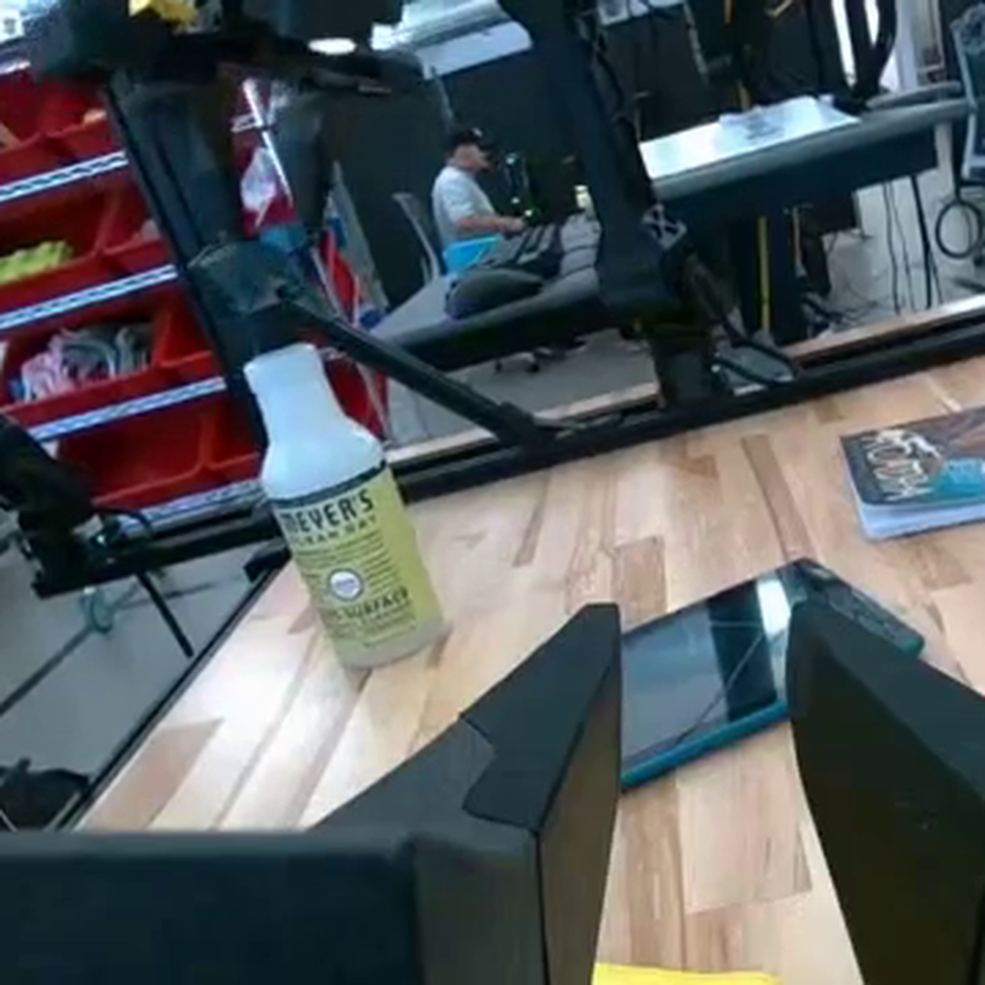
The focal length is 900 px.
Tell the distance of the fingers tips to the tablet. 32.8 centimeters
